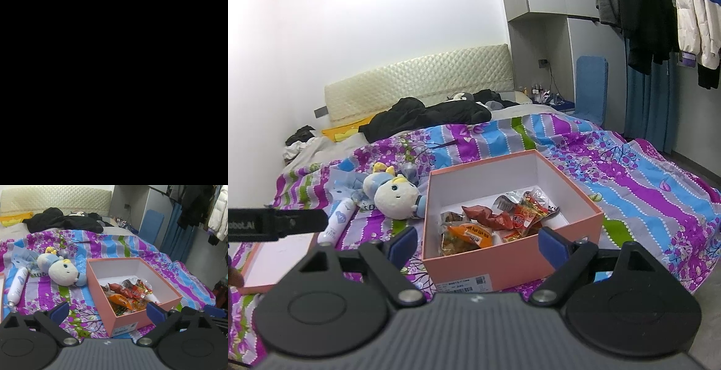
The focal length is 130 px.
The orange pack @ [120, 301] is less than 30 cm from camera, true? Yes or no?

No

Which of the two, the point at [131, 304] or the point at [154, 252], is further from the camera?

The point at [154, 252]

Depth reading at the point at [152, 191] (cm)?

Approx. 166.7 cm

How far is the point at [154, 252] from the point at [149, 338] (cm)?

Approx. 101.4 cm

